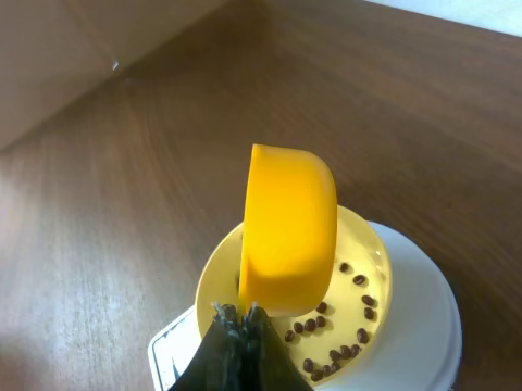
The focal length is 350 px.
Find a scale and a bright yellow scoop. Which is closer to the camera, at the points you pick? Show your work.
Scale: at (413, 363), depth ~ 19.4 cm
Bright yellow scoop: at (289, 231), depth ~ 10.8 cm
Depths: 10.8 < 19.4
Closer: bright yellow scoop
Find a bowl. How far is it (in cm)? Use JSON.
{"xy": [360, 251], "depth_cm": 22.7}
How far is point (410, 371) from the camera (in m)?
0.192
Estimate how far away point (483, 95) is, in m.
0.347
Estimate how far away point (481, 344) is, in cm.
22.0
